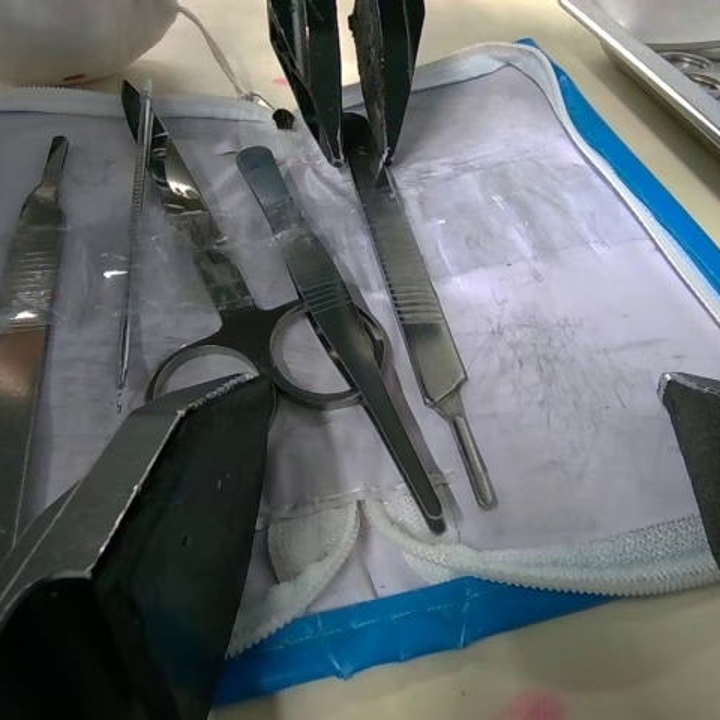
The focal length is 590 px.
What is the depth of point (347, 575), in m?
0.084
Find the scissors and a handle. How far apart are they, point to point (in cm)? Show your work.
Scissors: pixel (248, 333), depth ≈ 11.2 cm
Handle: pixel (471, 456), depth ≈ 9.6 cm
Offset across the image ≈ 4.6 cm
Depth offset = 11.2 - 9.6 = 1.6 cm
Total distance = √(offset across the image² + depth offset²) = √(4.6² + 1.6²) = 4.9 cm
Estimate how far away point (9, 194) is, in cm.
13.6
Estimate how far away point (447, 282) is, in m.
0.122
